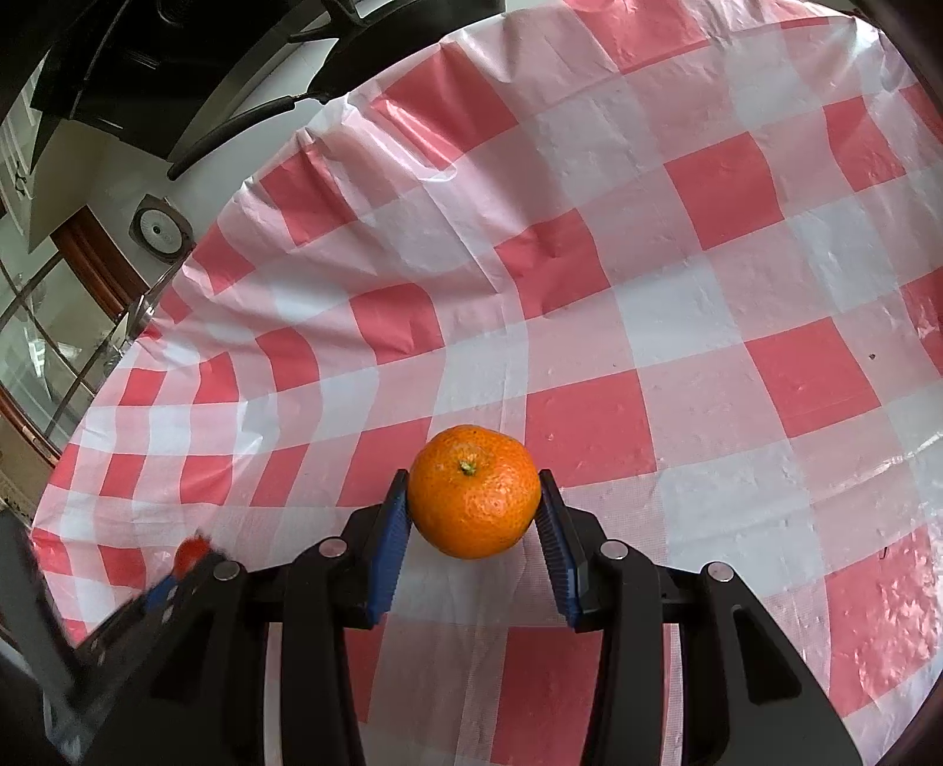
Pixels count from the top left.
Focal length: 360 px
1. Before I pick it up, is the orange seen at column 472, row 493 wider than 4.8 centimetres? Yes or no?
no
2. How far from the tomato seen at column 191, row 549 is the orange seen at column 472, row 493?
I get 20.0 centimetres.
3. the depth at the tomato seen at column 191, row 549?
Close to 15.8 centimetres.
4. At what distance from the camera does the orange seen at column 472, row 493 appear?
Its depth is about 9.4 centimetres.
